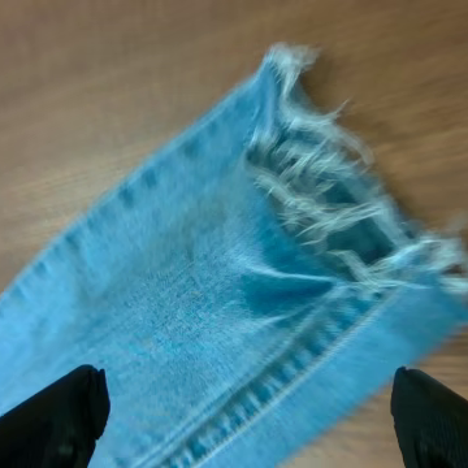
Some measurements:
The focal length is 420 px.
> Find the left/right offset of the denim relative to the tips of the gripper. Give it in cm.
0.2 left
> how far forward along the approach axis is the denim relative to the finger tips
Give it in cm. Just the number.
8.7
